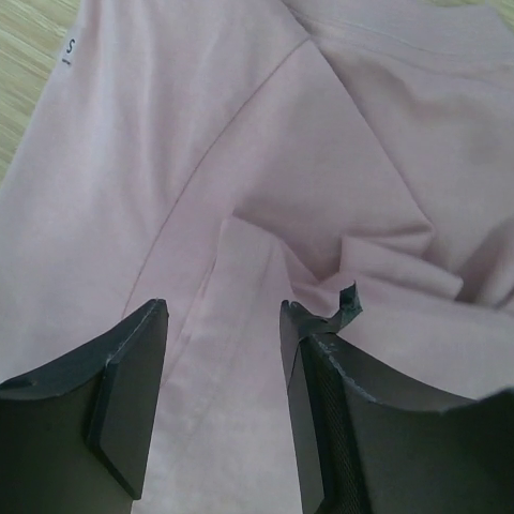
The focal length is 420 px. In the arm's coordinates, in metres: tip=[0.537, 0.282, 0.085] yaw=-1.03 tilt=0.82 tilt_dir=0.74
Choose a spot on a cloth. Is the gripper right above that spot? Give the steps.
Cloth: at (226, 160)
Spot straight below the gripper: (247, 286)
Error right in the picture ≈ -0.010 m
Error up in the picture ≈ 0.060 m
Picture right, in the arm's axes = (cos(yaw), sin(yaw)) = (cos(-1.03), sin(-1.03)) = (0.515, -0.857)
Picture up, in the arm's axes = (-sin(yaw), cos(yaw)) = (0.857, 0.515)
Move = error right × picture right + error up × picture up = -0.010 × (0.515, -0.857) + 0.060 × (0.857, 0.515) = (0.046, 0.039) m
Target = tip + move = (0.537, 0.282) + (0.046, 0.039) = (0.583, 0.321) m
Length of the move = √(0.046² + 0.039²) = 0.060 m
Lined up (within 0.02 m)? 0.060 ≥ 0.02, so no
